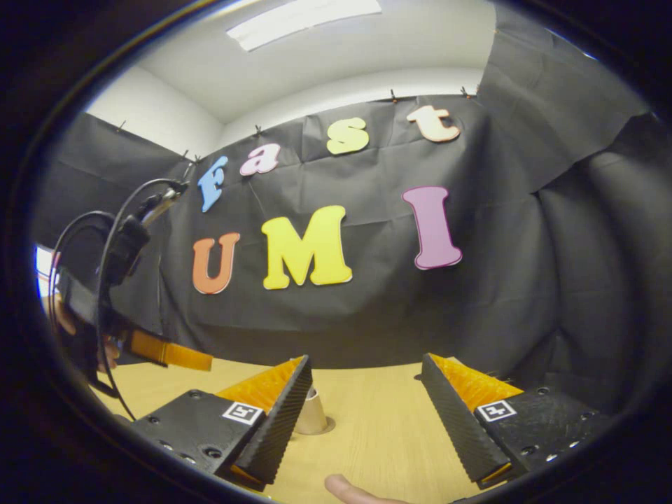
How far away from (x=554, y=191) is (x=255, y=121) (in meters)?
2.654

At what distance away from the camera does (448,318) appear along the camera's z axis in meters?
0.612

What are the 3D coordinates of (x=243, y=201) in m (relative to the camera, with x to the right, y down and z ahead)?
(-0.470, -0.288, 1.047)

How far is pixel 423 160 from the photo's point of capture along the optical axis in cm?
75.3

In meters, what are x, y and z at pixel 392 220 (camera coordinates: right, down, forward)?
(0.186, -0.122, 0.727)

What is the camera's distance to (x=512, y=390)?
0.066 metres

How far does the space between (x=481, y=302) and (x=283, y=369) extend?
0.665 meters

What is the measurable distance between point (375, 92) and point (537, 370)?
2.406m

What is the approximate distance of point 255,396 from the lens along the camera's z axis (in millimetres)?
88

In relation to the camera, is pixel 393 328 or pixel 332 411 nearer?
pixel 332 411

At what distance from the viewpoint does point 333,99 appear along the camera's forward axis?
1.666 m

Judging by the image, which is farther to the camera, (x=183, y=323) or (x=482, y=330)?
(x=183, y=323)

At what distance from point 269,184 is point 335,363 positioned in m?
0.916

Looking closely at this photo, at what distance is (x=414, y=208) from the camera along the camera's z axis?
2.195 ft

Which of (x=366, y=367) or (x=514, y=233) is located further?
(x=366, y=367)

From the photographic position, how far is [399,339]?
65.4 cm

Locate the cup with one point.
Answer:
(314, 416)

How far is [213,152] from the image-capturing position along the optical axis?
1356 mm
